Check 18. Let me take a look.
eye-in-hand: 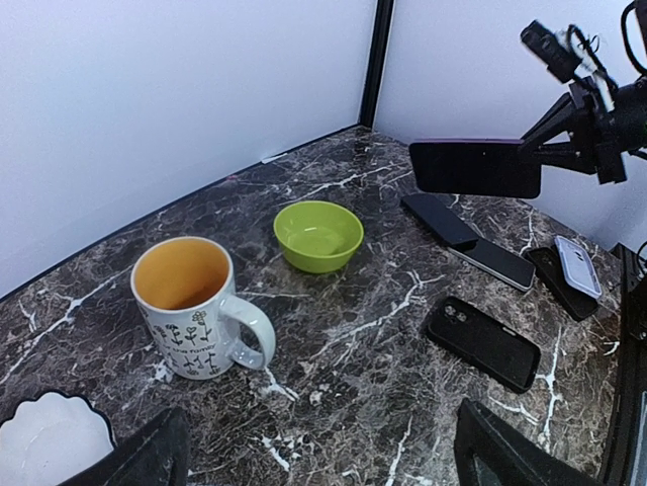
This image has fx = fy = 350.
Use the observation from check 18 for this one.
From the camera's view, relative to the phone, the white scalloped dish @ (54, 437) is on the left.
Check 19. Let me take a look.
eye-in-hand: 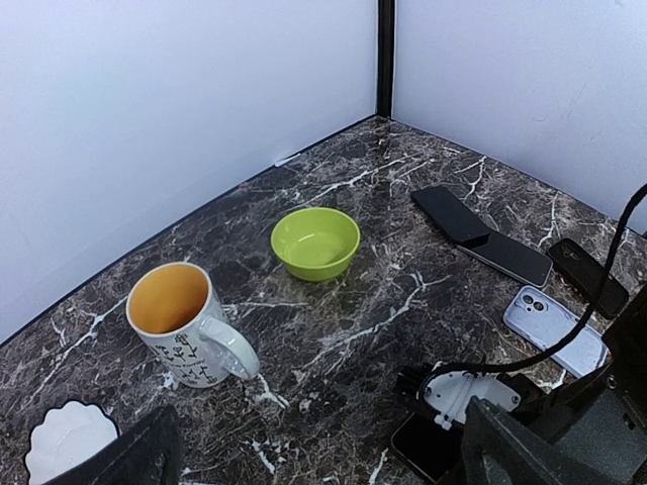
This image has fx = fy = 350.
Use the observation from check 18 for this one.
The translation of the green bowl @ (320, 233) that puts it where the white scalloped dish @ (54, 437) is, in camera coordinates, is 25.6cm to the left, 20.1cm down and 25.2cm back.
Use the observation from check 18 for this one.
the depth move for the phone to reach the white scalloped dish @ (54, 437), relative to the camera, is closer
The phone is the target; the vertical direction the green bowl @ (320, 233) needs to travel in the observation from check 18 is down.
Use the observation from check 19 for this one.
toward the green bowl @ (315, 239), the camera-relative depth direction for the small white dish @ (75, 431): farther
